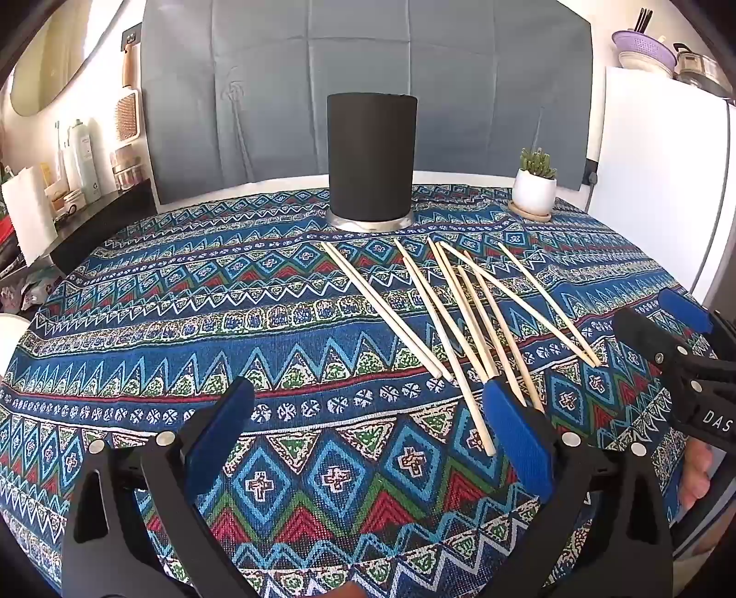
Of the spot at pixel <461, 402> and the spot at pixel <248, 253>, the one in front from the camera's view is the spot at pixel <461, 402>.
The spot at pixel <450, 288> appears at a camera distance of 23.3 cm.
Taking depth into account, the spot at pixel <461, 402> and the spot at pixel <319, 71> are 59.3 cm apart.
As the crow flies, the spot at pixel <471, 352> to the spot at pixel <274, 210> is 33.8 cm.
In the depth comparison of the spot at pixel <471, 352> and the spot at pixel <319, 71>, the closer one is the spot at pixel <471, 352>.
